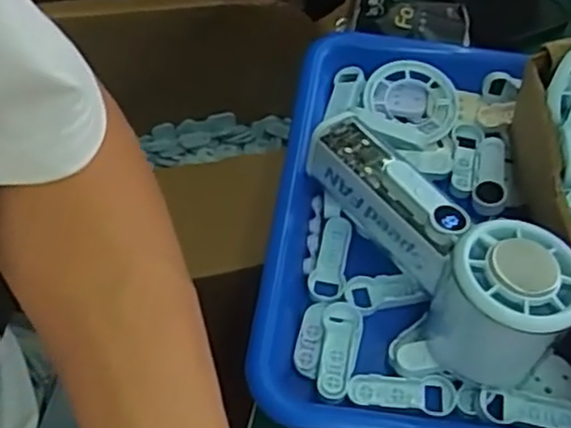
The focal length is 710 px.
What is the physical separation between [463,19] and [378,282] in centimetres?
19.6

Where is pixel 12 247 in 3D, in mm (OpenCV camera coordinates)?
(-103, 13, 271)

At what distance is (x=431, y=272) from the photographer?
0.321 metres

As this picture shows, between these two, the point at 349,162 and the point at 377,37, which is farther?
the point at 377,37

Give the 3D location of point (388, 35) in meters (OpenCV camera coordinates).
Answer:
(0.064, -0.111, 0.434)

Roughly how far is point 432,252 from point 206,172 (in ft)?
1.398

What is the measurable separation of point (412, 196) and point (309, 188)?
0.077 metres

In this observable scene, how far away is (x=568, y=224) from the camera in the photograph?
31.4 cm

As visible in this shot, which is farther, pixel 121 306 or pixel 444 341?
pixel 444 341

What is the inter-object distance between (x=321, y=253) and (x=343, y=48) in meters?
0.137

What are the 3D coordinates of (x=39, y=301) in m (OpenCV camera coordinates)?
(-0.092, 0.033, 0.269)

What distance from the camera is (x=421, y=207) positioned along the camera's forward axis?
321mm

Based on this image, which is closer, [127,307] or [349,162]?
[127,307]

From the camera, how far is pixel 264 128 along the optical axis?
92.8 centimetres

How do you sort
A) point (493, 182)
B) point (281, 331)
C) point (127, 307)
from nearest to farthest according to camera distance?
1. point (127, 307)
2. point (281, 331)
3. point (493, 182)

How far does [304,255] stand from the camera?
368 mm

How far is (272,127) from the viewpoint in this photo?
36.41 inches

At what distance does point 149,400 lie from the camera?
0.236 meters

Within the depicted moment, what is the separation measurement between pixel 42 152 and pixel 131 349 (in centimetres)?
7.5

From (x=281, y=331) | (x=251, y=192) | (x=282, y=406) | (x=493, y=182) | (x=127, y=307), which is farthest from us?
(x=251, y=192)

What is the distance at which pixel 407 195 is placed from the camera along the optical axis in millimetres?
325

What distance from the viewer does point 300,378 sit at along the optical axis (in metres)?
0.337
